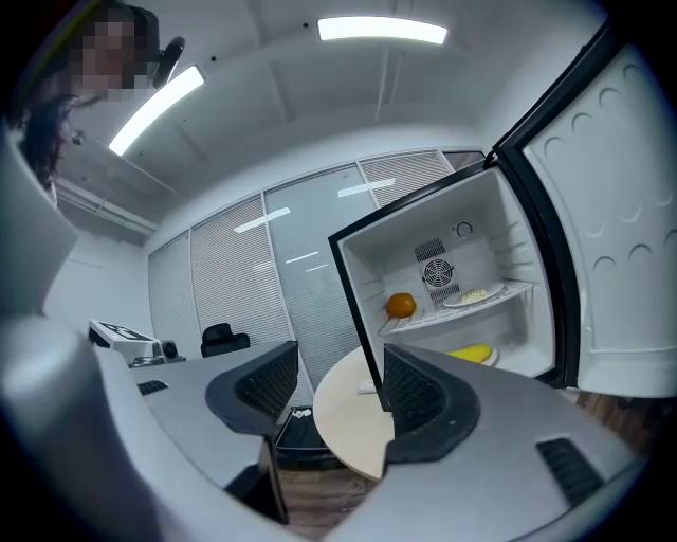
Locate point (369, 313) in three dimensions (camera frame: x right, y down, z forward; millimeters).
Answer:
(69, 106, 362)

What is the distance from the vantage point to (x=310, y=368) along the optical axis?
1251 millimetres

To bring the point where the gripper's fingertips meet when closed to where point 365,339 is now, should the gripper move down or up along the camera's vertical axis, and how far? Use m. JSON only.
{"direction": "down", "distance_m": 0.104}

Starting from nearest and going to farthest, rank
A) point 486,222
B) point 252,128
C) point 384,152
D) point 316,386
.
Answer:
1. point 486,222
2. point 316,386
3. point 384,152
4. point 252,128

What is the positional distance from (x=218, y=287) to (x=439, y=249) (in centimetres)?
186.3

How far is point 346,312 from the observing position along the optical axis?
4.327ft

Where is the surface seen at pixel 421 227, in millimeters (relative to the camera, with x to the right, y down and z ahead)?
(224, -113, 405)

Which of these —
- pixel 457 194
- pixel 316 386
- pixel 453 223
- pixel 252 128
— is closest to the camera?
pixel 457 194

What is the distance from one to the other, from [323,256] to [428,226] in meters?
1.077

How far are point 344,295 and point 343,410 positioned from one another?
0.974 meters

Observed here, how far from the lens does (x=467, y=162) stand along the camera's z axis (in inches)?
61.25

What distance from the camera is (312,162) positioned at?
1592 mm

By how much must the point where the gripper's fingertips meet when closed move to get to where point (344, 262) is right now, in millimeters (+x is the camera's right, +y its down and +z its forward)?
(17, -67, 255)

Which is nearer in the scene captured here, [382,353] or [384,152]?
[382,353]

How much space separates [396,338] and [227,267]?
5.501ft

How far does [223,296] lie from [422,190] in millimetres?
1806

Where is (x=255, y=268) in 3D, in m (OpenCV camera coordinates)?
(-0.810, 0.000, 1.427)

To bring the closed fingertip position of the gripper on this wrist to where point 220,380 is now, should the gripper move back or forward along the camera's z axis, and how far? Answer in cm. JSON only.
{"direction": "back", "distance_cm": 6.5}

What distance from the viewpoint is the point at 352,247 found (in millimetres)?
385

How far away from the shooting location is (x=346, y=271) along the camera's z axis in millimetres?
359

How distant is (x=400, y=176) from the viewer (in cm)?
150.2

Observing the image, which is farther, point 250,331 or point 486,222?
point 250,331

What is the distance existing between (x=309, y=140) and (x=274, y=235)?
4.284 feet

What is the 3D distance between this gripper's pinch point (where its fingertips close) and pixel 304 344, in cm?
136.4

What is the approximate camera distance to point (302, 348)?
1.285 m

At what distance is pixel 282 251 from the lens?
56.68 inches

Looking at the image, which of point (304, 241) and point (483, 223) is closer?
point (483, 223)
